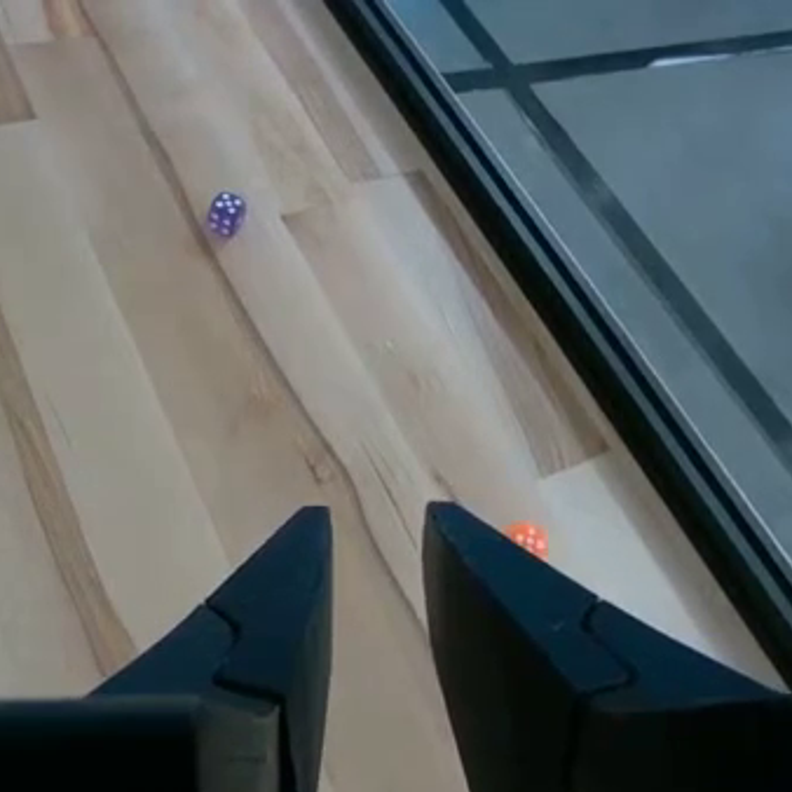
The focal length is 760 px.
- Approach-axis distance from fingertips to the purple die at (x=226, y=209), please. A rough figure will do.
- ~25cm
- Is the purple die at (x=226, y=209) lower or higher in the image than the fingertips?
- Higher
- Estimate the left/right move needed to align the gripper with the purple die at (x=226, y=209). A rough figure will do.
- Left 5cm
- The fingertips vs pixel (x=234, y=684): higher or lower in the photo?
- Higher
